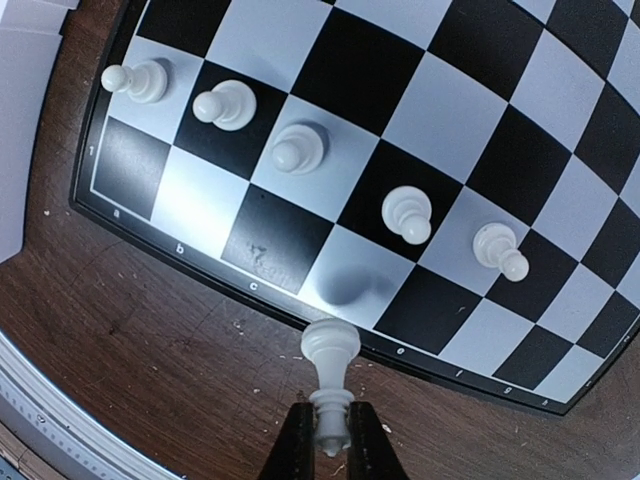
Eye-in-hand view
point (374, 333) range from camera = 127 millimeters
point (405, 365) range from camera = 131 millimeters
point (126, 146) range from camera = 108 millimeters
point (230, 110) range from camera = 93 millimeters
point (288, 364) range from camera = 158 millimeters
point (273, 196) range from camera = 111 millimeters
